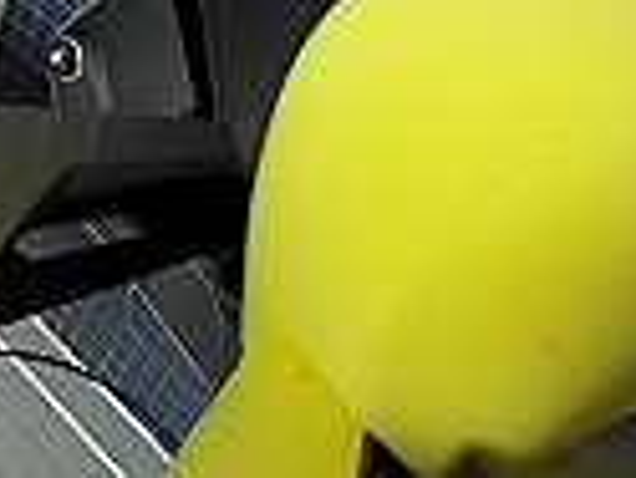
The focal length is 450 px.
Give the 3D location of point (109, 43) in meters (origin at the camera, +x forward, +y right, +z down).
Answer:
(0.556, -0.256, -0.241)

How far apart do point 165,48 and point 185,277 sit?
10.50 inches

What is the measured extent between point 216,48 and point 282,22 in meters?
0.093

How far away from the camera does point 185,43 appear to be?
515 mm

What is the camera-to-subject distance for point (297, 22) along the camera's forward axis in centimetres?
47.5

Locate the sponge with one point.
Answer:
[506, 231]

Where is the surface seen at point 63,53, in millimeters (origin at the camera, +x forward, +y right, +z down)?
(565, -317, -232)

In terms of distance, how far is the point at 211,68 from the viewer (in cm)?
53.1

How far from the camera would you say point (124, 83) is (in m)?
0.554

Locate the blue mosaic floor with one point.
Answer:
(134, 363)

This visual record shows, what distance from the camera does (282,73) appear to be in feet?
1.588

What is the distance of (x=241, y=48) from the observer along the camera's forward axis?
20.13 inches

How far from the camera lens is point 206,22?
0.536m

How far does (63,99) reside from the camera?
1.932ft
